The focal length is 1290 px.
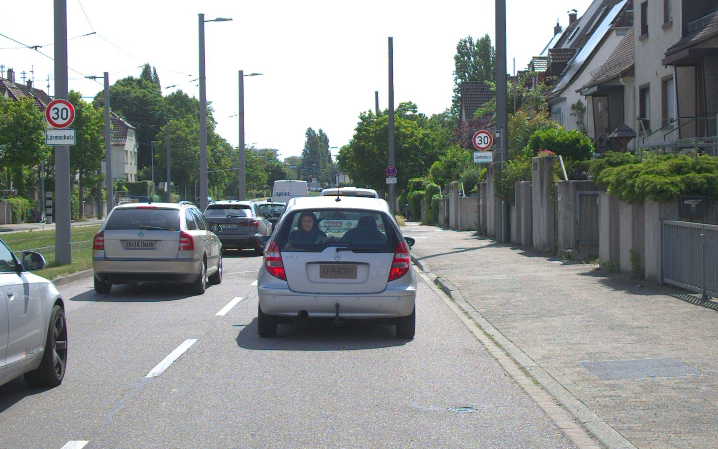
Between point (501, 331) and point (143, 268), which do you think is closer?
point (501, 331)

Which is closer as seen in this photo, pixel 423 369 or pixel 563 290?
pixel 423 369

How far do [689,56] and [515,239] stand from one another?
853cm

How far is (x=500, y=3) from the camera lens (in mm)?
38530

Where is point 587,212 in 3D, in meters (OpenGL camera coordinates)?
(4.93, 0.26, -27.80)

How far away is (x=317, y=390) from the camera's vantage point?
10368 millimetres

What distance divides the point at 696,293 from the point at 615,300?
131 centimetres

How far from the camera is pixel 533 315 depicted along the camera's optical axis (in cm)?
1690

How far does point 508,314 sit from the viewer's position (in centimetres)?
1711

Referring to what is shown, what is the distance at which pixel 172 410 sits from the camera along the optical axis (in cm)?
934

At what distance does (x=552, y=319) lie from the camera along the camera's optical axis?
639 inches

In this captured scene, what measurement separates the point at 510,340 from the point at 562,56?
168ft

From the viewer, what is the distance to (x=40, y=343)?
9669 mm

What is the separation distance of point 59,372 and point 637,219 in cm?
1430

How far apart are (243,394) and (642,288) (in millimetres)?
11235

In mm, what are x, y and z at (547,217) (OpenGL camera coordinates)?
(4896, 179, -33425)

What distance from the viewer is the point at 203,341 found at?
545 inches

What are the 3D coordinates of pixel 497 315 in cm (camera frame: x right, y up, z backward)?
(186, -121, -1722)

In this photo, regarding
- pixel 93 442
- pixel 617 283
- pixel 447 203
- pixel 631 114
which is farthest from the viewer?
pixel 447 203

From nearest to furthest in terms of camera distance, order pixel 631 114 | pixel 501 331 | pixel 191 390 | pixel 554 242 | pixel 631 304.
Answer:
1. pixel 191 390
2. pixel 501 331
3. pixel 631 304
4. pixel 554 242
5. pixel 631 114

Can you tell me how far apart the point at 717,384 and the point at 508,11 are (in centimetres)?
2924

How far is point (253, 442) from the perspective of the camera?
27.1ft

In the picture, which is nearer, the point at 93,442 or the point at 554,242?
the point at 93,442
